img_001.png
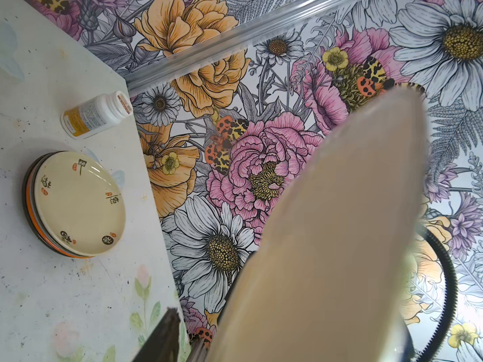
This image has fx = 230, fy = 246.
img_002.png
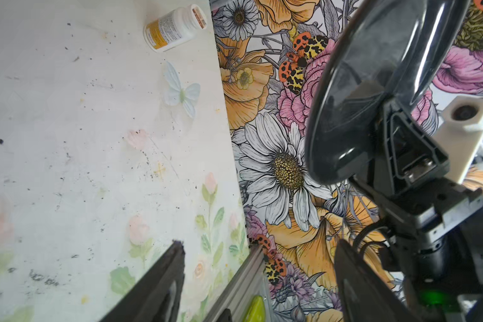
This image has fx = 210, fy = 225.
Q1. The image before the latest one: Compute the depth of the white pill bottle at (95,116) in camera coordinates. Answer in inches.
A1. 14.5

